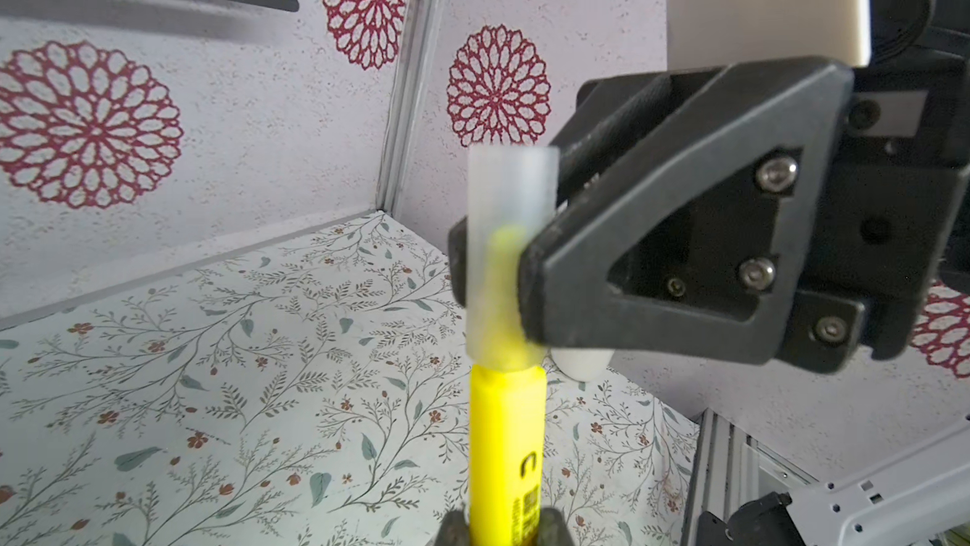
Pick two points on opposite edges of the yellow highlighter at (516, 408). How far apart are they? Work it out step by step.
Actual size ≈ 1.4 cm
Endpoints: (470, 407), (544, 409)
Size in the image = √((544 - 470)² + (409 - 407)²) = 74 px
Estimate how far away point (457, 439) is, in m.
0.509
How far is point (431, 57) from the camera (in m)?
0.754
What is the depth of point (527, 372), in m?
0.075
